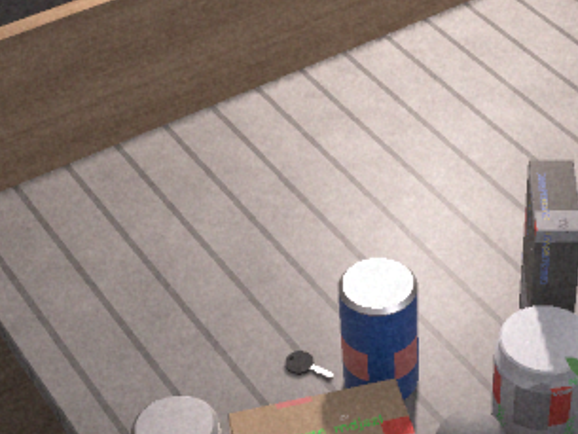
What is the Euclidean distance between the spot at pixel (514, 364) and the spot at pixel (450, 192)? Report lengths in m. 0.342 meters
I want to know how far the spot at pixel (289, 349) is from the camera. Report lengths in m. 1.263 meters
I'm trying to tell which is farther from the camera, the spot at pixel (499, 415) or the spot at pixel (450, 192). the spot at pixel (450, 192)
Tell me the distance from the viewpoint to the spot at pixel (379, 319). Report lengths in m. 1.127 meters
What distance separates the spot at pixel (289, 349) from the spot at pixel (499, 415)? Report lengths in m. 0.213 meters
